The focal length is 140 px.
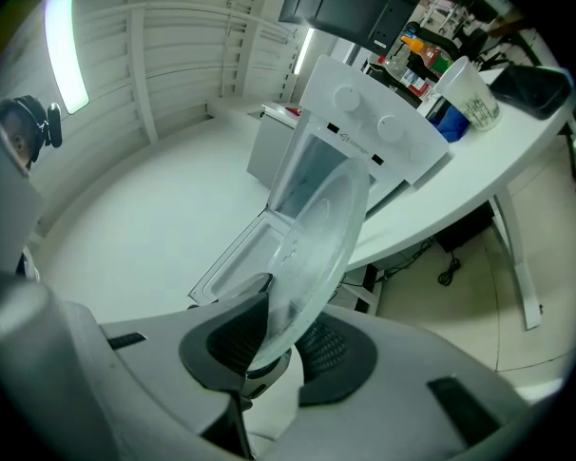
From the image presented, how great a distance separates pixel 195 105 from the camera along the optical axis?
53.88 inches

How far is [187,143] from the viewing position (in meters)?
1.262

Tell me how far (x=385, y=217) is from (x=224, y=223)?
3.210 ft

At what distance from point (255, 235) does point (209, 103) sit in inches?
91.97

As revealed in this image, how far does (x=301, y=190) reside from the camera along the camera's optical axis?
0.600 metres

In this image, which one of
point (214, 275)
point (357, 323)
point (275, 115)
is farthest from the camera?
point (275, 115)

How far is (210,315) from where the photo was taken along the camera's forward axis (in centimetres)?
6.8

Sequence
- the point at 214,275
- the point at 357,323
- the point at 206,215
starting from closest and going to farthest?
1. the point at 357,323
2. the point at 214,275
3. the point at 206,215

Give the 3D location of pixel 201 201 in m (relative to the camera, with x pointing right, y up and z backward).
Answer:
(-0.678, 0.220, -1.007)

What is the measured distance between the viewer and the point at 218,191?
1.091m

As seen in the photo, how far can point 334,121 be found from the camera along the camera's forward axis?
200 millimetres

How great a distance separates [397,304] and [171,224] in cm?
170.3

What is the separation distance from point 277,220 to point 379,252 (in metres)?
0.332

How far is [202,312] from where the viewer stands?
6.9 cm

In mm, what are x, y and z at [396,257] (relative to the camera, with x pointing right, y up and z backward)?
(854, -213, -971)

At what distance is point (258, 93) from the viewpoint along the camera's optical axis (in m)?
1.908

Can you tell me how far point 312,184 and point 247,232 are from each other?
377 mm

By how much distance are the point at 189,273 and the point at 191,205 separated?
1.680 feet

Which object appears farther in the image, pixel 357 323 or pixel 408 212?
pixel 408 212

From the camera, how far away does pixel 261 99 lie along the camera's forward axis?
1.856m

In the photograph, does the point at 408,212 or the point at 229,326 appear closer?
the point at 229,326

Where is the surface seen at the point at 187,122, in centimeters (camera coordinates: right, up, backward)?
(-136.6, 147.3, -142.6)

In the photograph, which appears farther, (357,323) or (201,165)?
(201,165)
